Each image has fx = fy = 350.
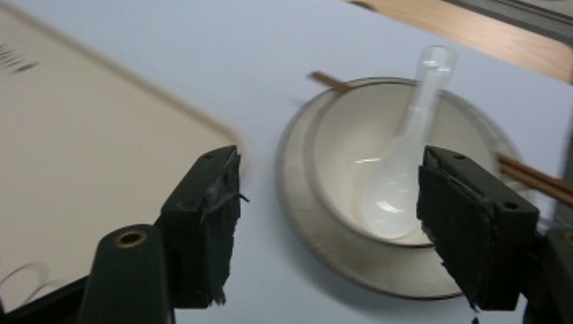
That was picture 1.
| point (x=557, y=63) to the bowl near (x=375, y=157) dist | 311 millimeters. |
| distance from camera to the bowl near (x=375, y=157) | 244 millimeters. |
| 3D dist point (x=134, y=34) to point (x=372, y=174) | 297 millimeters. |
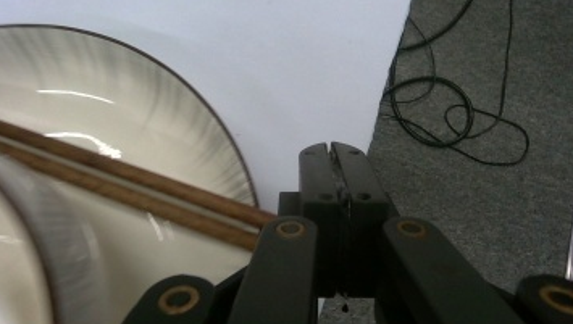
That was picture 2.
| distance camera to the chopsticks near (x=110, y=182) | 146 millimeters. |
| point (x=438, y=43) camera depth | 845 millimeters. |
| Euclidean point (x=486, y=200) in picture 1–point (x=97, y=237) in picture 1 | 264 millimeters. |
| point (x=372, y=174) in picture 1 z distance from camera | 239 millimeters. |
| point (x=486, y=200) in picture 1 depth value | 71 millimeters. |
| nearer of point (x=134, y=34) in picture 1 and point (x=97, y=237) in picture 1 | Point (x=97, y=237) in picture 1. |
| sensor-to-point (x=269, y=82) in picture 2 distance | 173 millimeters. |
